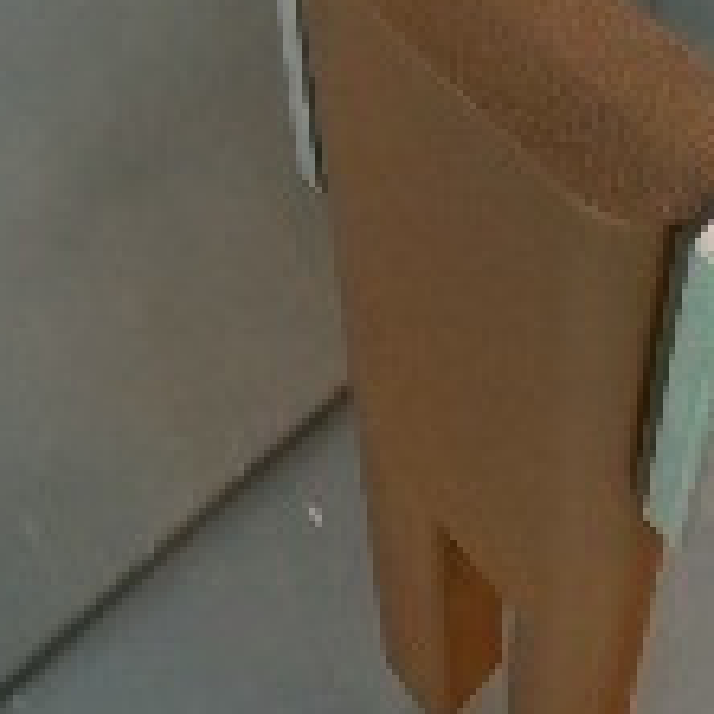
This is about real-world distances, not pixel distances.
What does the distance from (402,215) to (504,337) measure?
21 millimetres

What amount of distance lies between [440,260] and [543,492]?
0.093ft

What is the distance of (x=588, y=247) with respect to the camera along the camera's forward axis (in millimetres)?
108

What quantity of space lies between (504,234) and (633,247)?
1.9 cm

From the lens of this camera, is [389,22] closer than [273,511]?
Yes

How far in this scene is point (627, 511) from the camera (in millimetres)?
137

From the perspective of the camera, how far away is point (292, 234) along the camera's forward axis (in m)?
0.33

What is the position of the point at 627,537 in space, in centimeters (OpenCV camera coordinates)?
(3.9, 1.9, 14.1)

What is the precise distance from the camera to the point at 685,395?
0.11 meters

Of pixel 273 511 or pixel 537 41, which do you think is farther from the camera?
pixel 273 511

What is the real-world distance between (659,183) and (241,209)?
0.22 m

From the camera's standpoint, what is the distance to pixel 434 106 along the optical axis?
0.12 metres

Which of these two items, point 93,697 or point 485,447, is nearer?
point 485,447

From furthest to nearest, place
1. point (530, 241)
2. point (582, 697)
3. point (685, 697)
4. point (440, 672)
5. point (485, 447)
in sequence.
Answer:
point (685, 697) → point (440, 672) → point (582, 697) → point (485, 447) → point (530, 241)

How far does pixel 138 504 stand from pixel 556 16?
0.690 feet

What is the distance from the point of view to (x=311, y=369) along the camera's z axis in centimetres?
32.9

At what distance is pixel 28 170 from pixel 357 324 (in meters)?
0.16

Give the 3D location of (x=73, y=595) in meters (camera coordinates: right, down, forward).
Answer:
(-0.081, 0.052, 0.294)

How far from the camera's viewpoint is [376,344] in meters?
0.17

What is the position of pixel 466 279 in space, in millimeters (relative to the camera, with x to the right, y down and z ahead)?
(15, -7, 132)

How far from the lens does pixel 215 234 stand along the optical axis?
1.038ft

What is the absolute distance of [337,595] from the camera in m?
0.30

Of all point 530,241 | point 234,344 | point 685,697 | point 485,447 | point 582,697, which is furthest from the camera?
point 234,344
